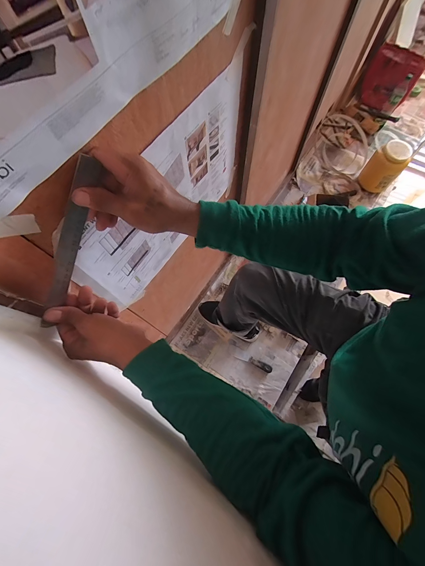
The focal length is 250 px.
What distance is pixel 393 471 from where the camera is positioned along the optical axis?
0.211 m

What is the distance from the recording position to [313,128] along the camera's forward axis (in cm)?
128.5

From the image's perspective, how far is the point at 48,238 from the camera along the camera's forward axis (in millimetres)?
314

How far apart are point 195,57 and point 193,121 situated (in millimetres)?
91

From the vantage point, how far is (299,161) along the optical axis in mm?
1379

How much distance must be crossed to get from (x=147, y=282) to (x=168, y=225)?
325mm

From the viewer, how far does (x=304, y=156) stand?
1378mm

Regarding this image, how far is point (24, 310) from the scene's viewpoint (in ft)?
1.033

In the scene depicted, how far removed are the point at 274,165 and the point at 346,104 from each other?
34.16 inches

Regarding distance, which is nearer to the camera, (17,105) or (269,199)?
(17,105)

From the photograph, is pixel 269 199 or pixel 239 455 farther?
pixel 269 199

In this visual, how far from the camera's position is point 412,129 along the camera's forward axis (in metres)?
1.351

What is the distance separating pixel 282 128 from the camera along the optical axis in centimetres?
97.2

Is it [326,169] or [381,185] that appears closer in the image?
[381,185]

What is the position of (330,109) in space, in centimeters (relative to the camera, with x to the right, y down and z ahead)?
(63.8, -93.7, 135.1)

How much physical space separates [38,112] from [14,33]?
5.2cm

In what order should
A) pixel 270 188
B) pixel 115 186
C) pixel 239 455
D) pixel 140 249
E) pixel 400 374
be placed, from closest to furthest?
pixel 400 374
pixel 239 455
pixel 115 186
pixel 140 249
pixel 270 188

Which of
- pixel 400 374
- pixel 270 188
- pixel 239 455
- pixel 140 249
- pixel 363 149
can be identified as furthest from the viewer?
pixel 363 149

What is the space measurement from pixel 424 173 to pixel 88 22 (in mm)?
2540

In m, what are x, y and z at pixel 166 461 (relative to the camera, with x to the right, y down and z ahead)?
(-0.050, 0.194, 0.270)

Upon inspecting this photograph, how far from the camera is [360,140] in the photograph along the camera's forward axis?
1364 mm

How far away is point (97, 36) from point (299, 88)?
108.3 centimetres

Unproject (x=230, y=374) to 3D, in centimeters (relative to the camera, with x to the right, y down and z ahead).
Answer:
(7.7, 38.7, 105.3)
